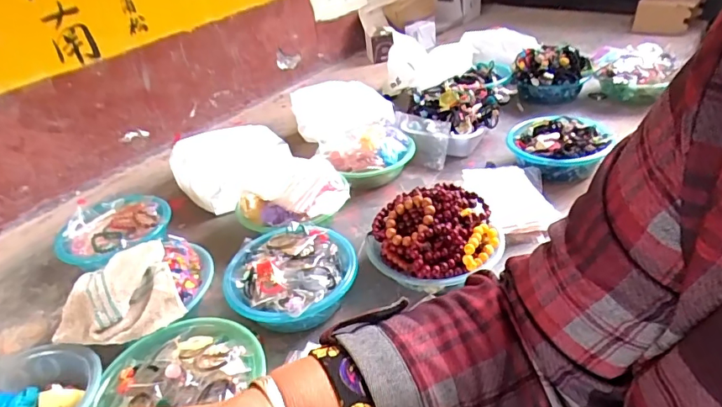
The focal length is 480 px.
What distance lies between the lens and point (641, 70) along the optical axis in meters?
1.334

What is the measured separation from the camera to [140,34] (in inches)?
55.70

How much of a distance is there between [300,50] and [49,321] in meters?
1.256

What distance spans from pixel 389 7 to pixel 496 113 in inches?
34.12

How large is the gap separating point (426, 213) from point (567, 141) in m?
0.478

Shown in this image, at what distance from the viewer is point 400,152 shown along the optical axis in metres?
1.142

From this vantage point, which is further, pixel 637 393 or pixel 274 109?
pixel 274 109

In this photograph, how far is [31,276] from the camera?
1040 millimetres

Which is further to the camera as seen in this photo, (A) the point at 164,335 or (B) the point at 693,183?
(A) the point at 164,335

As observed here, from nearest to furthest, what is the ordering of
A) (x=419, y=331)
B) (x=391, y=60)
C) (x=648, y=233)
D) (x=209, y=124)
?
(x=648, y=233)
(x=419, y=331)
(x=391, y=60)
(x=209, y=124)

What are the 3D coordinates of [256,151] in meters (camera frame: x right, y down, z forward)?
(-0.295, -0.146, 1.353)

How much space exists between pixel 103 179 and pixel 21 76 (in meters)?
0.323

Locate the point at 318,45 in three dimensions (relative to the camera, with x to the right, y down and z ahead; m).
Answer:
(-0.171, -0.634, 1.930)

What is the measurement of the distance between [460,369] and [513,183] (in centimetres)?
85.2

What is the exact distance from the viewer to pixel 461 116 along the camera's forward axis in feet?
3.874

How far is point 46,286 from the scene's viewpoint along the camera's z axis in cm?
99.5

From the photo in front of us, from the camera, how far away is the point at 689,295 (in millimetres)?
220

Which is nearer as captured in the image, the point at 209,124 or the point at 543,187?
the point at 543,187

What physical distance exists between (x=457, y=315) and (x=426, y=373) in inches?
2.01

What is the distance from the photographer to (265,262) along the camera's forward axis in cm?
79.3

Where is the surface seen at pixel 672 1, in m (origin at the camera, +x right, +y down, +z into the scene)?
(1.203, -0.779, 1.847)

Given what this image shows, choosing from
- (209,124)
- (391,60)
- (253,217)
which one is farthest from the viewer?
(209,124)

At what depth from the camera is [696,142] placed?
0.678 feet
